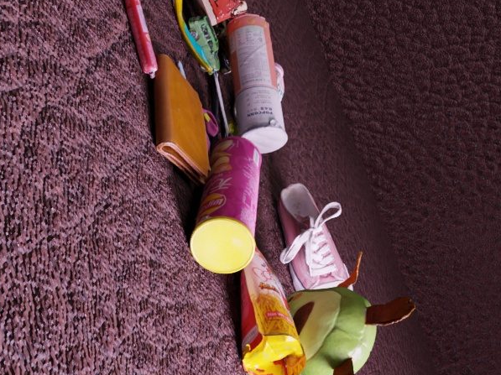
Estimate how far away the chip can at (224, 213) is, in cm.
92.8
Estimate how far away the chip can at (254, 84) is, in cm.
116.1
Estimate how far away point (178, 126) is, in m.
0.899
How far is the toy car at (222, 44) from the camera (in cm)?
129.8
